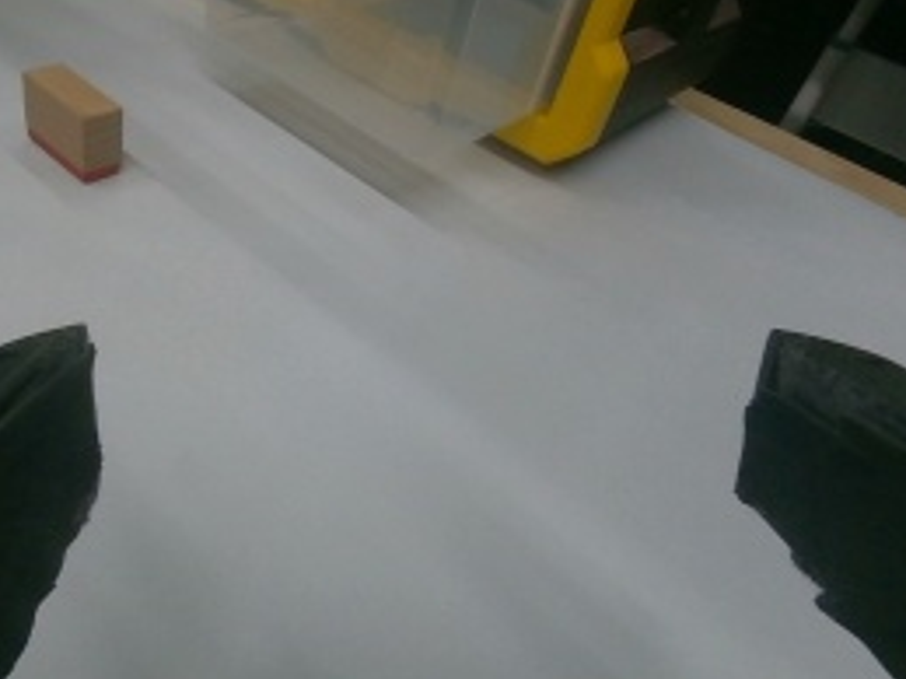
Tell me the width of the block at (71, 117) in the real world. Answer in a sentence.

The block at (71, 117) has a width of 4 cm.

